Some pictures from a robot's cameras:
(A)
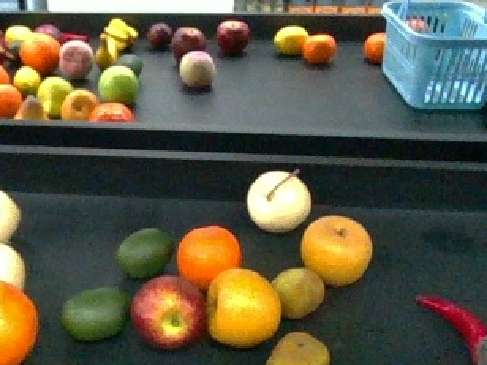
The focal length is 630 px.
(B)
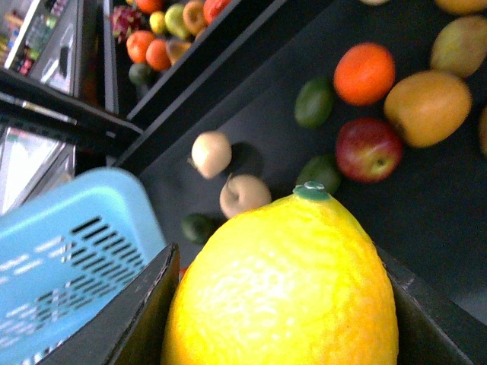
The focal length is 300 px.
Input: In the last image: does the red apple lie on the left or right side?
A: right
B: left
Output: A: right
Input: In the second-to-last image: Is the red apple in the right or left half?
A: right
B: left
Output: B: left
